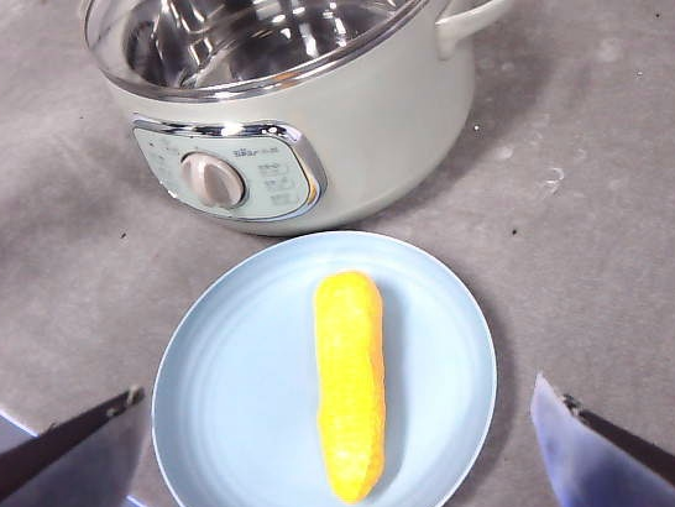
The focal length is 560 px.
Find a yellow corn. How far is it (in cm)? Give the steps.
Position in the image: (349, 303)
Endpoints: (347, 272), (354, 502)
Span in the image = sqrt((354 - 347)^2 + (502 - 272)^2) = 230 px
Real span: about 12.8 cm
Depth = focal length * real span / span in the image = 560 * 12.8 / 230 = 31.2 cm
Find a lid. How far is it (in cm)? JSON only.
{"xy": [178, 50], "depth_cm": 42.6}
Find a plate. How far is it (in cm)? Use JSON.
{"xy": [235, 386], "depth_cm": 34.7}
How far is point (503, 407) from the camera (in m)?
0.31
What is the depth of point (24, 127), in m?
0.56
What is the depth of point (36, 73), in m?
0.62
